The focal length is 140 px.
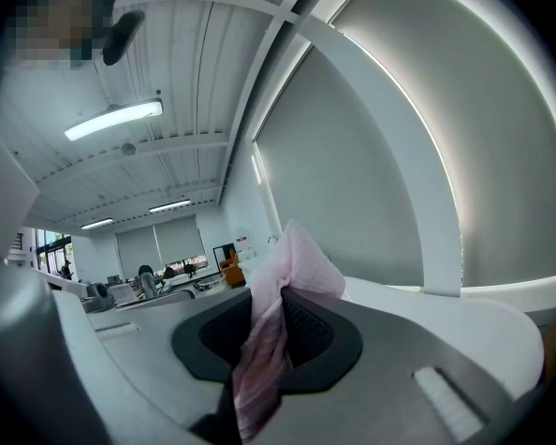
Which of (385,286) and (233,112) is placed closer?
(385,286)

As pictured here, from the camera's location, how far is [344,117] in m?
0.800

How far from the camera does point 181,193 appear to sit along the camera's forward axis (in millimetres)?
3184

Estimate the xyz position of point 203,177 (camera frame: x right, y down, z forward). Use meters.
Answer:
(-1.845, -1.115, 3.175)

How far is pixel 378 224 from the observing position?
831 mm

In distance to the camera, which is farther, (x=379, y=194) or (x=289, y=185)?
(x=289, y=185)

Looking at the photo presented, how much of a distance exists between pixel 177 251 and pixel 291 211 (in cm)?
418.2

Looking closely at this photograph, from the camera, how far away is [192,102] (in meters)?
1.227

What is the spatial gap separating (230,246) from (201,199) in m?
1.830

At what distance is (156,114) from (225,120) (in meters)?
1.020

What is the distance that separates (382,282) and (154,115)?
2468 mm

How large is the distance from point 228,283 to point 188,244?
219.3cm

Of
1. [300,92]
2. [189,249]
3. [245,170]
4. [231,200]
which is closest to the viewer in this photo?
[300,92]

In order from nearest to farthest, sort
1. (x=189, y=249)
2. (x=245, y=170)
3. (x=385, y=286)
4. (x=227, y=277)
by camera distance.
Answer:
(x=385, y=286) < (x=245, y=170) < (x=227, y=277) < (x=189, y=249)

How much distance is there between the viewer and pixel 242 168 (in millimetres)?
2240

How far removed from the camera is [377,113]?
0.538m

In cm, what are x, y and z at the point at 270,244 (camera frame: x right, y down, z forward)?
(-9.4, 26.9, 168.1)

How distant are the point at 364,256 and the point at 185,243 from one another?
4742 mm

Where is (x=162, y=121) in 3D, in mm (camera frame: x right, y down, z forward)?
(-1489, -1310, 1265)

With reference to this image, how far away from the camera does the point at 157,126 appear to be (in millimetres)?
1288

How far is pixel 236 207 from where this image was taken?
3086 millimetres

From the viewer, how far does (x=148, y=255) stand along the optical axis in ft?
11.319

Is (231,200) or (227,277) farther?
(231,200)
